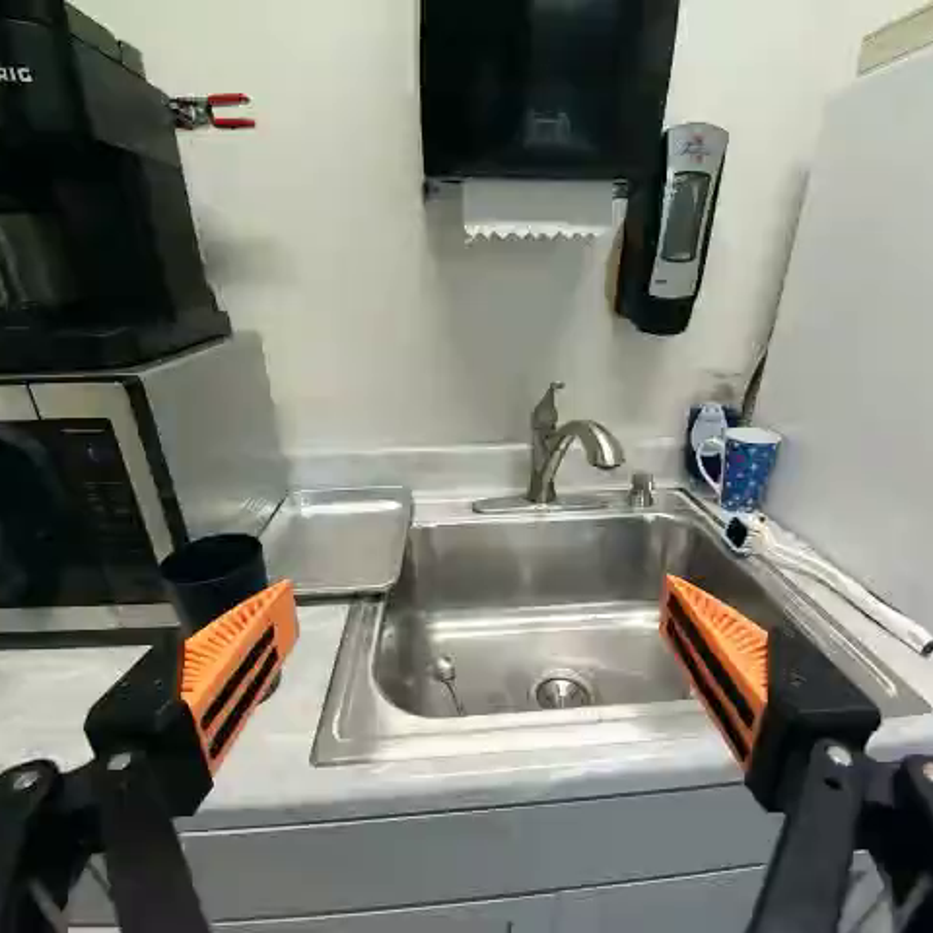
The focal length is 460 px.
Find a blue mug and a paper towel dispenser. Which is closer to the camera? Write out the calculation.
Blue mug: at (749, 448), depth ≈ 79.7 cm
Paper towel dispenser: at (541, 88), depth ≈ 52.5 cm
Compare the depths: 52.5 < 79.7
Closer to the camera: paper towel dispenser
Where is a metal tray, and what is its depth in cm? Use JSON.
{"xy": [333, 539], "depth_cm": 77.3}
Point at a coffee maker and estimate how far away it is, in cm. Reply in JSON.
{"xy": [14, 222], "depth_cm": 48.7}
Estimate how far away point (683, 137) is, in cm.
66.1
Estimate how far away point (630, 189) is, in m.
0.63
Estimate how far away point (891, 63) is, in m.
0.58
